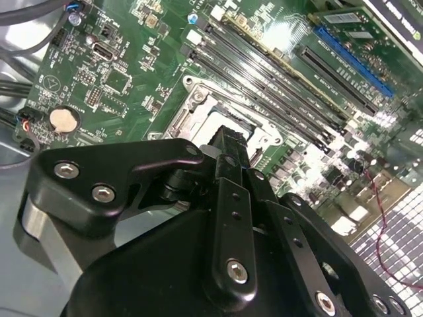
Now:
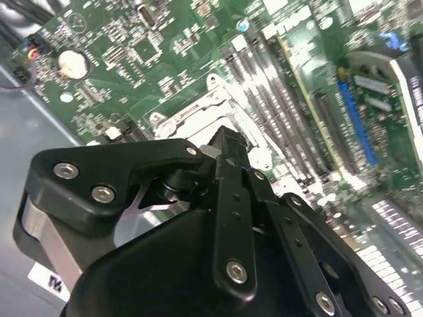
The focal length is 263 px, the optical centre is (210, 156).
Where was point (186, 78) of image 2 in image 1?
[164, 90]
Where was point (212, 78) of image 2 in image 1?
[188, 79]
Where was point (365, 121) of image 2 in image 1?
[359, 57]
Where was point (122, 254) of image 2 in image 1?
on the gripper
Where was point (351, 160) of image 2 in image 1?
[364, 101]
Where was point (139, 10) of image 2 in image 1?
[93, 50]
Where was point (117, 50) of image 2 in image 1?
[94, 91]
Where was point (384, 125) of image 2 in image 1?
[376, 54]
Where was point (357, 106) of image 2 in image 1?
[344, 45]
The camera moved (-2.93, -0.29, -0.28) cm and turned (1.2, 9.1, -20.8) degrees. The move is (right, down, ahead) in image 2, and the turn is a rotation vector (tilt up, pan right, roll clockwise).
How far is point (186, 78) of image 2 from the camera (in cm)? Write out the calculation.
In image 1: (164, 90)
Lens distortion: small
With the camera's turn undone = (164, 90) rotated by (-1.2, -9.1, 20.8) degrees = (147, 74)
Shift in x = 147 - 186 = -39 px
Pixels from centre = 147 - 210 = -63 px
Depth = (focal length · move right - pixels from centre · move ahead) / shift = (263 · (-2.93) - (-63) · (-0.28)) / (-39) = (-770.59 - 17.64) / (-39) = -788.23 / (-39) = 20.2 cm
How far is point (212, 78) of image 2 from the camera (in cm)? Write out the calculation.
In image 1: (188, 79)
Lens distortion: small
With the camera's turn undone = (188, 79) rotated by (-1.2, -9.1, 20.8) degrees = (175, 73)
Shift in x = 175 - 212 = -37 px
Pixels from centre = 175 - 210 = -35 px
Depth = (focal length · move right - pixels from centre · move ahead) / shift = (263 · (-2.93) - (-35) · (-0.28)) / (-37) = (-770.59 - 9.8) / (-37) = -780.39 / (-37) = 21.1 cm
